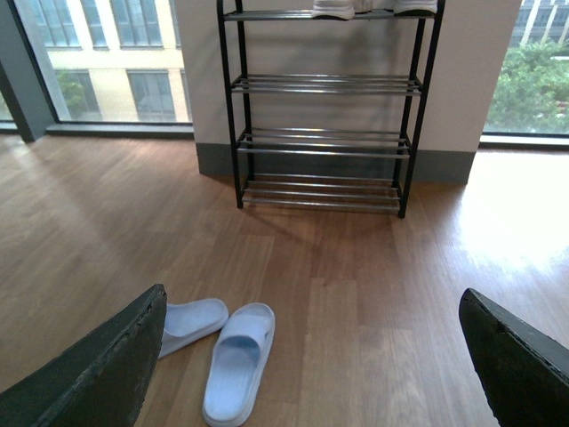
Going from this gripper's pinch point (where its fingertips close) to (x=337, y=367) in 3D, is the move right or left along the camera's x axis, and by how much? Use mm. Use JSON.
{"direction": "right", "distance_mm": 90}

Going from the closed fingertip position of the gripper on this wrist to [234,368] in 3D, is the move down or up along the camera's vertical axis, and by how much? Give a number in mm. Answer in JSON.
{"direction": "down", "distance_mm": 247}

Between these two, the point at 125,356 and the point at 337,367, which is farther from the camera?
the point at 337,367

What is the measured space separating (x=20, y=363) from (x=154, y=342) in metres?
0.79

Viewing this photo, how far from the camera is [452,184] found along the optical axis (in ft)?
4.08

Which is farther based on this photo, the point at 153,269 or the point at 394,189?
the point at 394,189

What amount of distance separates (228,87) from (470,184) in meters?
0.89

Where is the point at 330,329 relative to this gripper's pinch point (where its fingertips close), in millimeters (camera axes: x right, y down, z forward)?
(85, 206, 621)

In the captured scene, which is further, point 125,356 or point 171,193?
point 171,193

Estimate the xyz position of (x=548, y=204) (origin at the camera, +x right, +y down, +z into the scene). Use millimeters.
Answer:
(849, -43, 1126)

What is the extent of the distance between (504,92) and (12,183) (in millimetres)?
1922

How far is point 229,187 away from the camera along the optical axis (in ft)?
4.02

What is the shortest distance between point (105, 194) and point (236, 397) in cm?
88.1

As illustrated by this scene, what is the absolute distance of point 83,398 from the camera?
0.06 meters

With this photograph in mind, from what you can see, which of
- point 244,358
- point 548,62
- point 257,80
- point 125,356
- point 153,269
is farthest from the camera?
point 548,62

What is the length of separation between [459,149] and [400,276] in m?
0.58

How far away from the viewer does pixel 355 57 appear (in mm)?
1031

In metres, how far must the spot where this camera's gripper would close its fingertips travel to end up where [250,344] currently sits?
0.60

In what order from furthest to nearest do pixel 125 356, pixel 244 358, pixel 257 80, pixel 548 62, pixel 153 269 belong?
pixel 548 62 > pixel 257 80 > pixel 153 269 > pixel 244 358 > pixel 125 356

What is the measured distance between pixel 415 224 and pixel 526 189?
0.50 metres

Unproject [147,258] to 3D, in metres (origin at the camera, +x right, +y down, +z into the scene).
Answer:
(-0.357, 0.106, 0.916)

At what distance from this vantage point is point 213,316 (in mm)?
716

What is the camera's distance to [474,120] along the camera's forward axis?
111.5 centimetres

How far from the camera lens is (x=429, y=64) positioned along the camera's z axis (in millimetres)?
825

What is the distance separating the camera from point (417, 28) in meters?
0.96

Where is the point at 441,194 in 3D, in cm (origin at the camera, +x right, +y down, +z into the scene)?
(52.7, -7.8, 118.7)

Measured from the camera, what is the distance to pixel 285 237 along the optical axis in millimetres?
990
